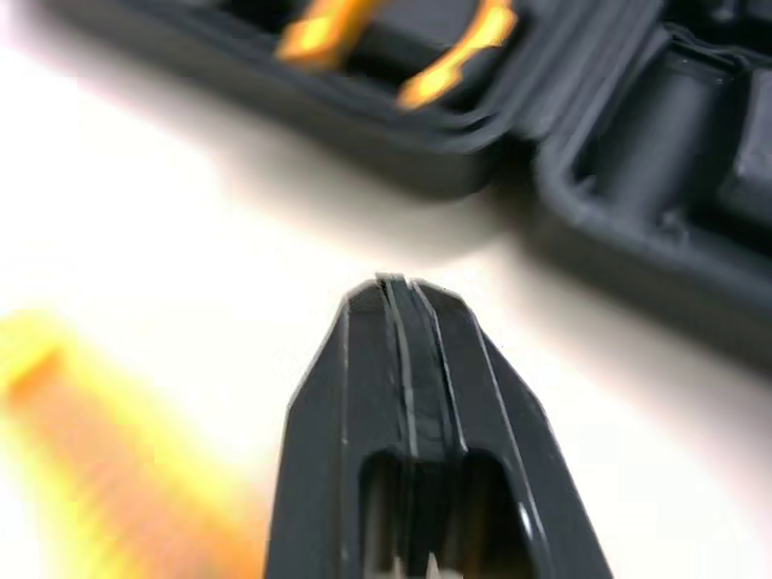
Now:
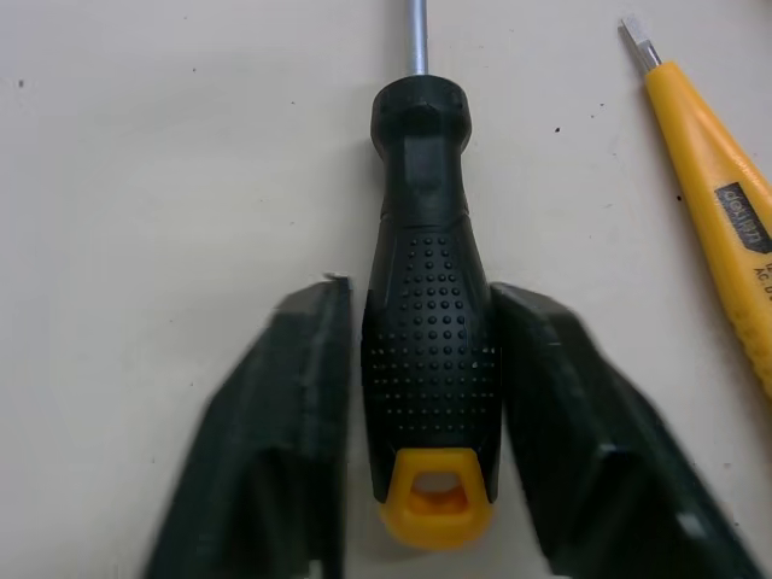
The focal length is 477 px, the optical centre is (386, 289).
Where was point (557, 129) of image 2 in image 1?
out of view
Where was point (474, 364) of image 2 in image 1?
moved
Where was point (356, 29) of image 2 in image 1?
out of view
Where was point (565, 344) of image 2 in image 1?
on the gripper
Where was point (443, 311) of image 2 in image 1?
moved
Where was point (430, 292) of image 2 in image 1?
moved
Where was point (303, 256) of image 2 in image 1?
out of view
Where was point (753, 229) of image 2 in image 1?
out of view
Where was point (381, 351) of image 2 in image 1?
moved
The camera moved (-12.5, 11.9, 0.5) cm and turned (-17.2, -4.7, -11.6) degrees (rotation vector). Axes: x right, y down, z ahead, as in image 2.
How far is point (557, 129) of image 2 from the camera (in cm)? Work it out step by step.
Same point in image 1: out of view, so can't triangulate
Depth by eye ≈ 11.3 cm
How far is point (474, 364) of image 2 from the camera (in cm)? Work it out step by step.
Same point in image 1: it moved, so can't triangulate
Depth by eye ≈ 7.8 cm
